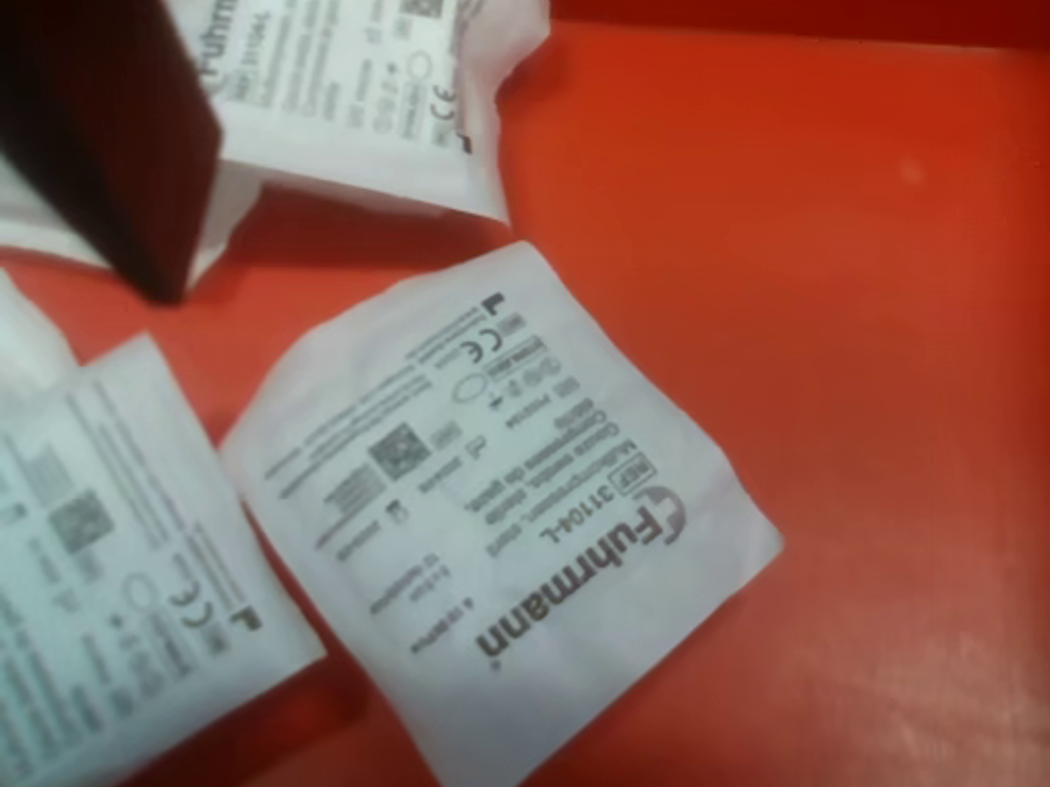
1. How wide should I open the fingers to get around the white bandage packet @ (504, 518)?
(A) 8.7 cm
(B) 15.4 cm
A
